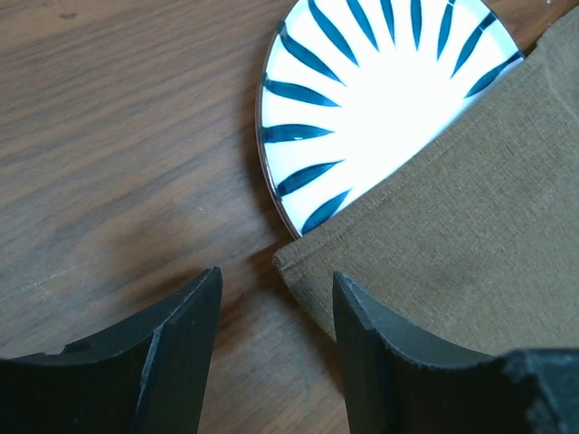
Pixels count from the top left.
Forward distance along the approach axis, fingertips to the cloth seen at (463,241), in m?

Around 0.05 m forward.

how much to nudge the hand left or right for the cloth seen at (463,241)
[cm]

That's 11 cm to the right.

